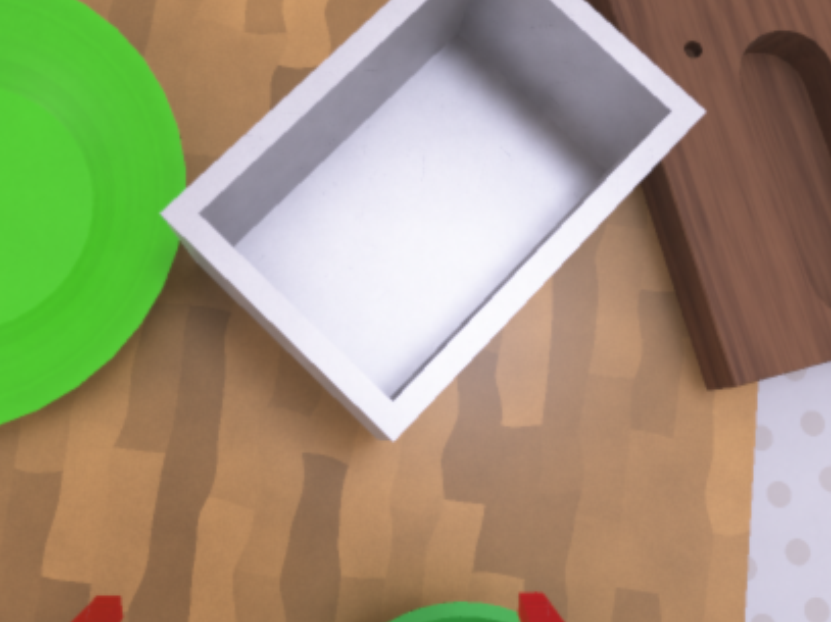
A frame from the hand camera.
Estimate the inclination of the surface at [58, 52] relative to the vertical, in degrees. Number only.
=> 65
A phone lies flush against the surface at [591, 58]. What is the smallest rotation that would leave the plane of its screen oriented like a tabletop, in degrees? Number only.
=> 90
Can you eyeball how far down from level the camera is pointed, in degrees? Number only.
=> 78
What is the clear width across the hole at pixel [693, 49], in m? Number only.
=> 0.006
